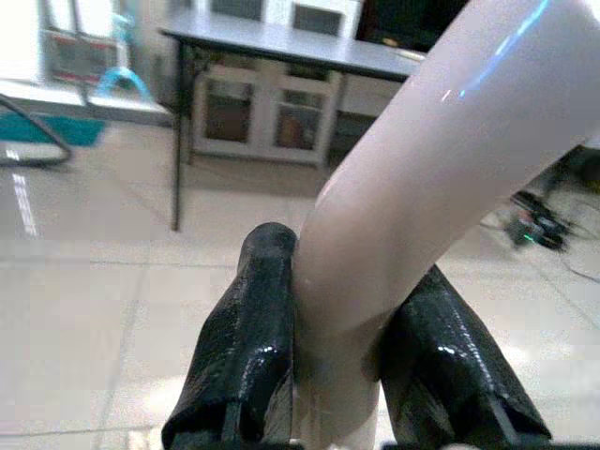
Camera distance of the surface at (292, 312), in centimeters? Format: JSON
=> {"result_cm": 6.1}
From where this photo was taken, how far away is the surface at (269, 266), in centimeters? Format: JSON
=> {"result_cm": 6.6}
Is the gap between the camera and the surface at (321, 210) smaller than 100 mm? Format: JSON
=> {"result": true}
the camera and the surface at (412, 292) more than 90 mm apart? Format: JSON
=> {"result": false}
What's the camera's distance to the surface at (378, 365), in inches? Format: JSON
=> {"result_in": 2.9}
